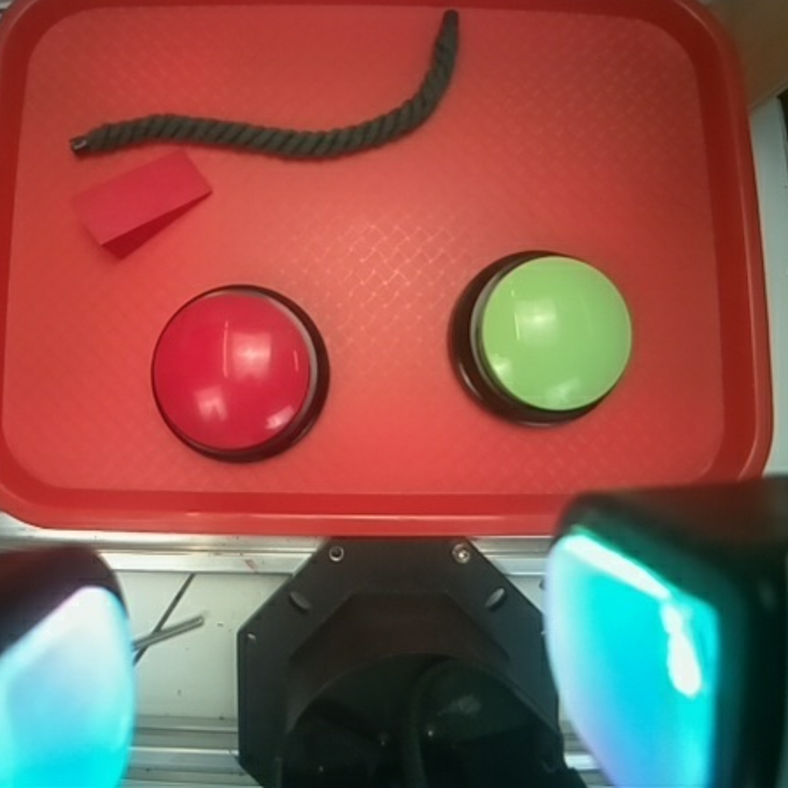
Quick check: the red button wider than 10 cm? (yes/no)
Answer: No.
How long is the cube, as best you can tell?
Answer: 6.5 cm.
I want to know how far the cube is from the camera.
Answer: 29.4 cm.
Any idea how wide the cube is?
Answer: 3.4 cm.
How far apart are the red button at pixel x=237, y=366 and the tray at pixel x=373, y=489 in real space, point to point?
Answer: 9.2 cm.
